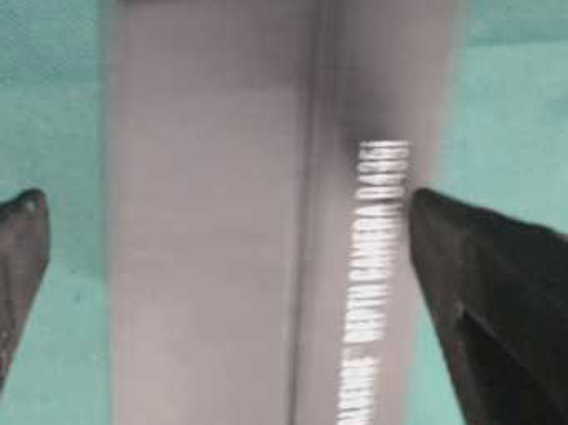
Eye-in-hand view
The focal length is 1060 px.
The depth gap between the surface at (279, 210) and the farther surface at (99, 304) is 11.0 centimetres.
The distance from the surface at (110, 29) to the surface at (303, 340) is 6.1 centimetres.
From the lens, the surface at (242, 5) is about 14.0 centimetres away.
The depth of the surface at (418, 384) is 30.3 centimetres.
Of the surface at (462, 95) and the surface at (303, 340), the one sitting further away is the surface at (462, 95).
